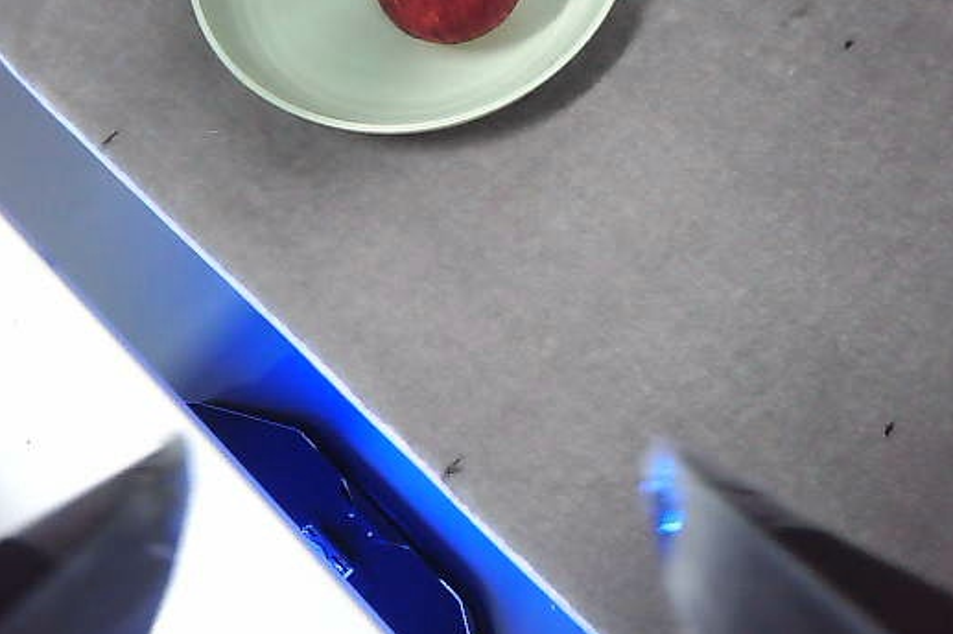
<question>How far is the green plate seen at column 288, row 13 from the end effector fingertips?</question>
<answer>31cm</answer>
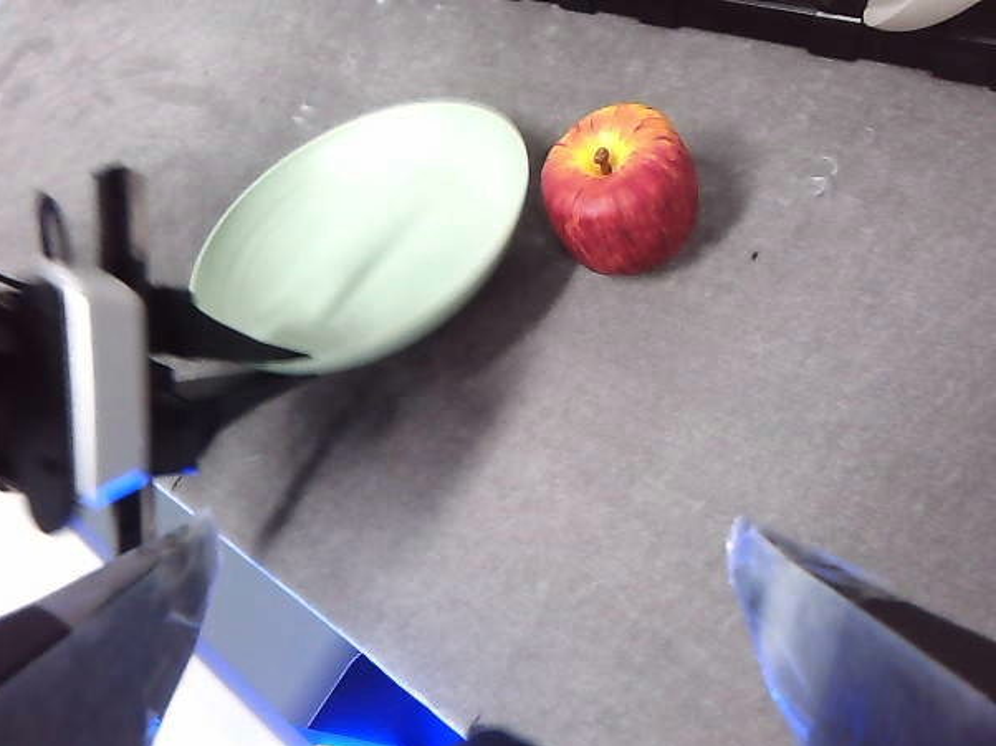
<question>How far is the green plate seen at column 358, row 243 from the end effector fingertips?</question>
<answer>32cm</answer>
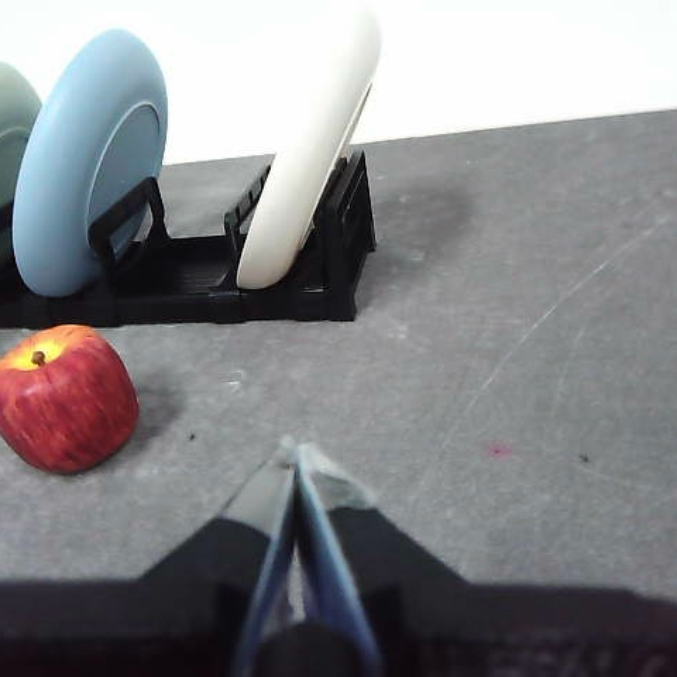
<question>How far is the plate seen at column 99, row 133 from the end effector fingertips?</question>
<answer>32cm</answer>
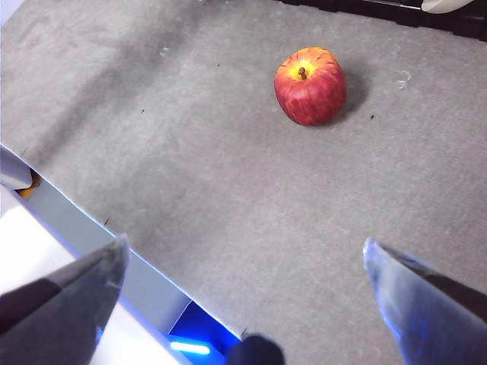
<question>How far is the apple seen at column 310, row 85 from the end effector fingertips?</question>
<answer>23cm</answer>
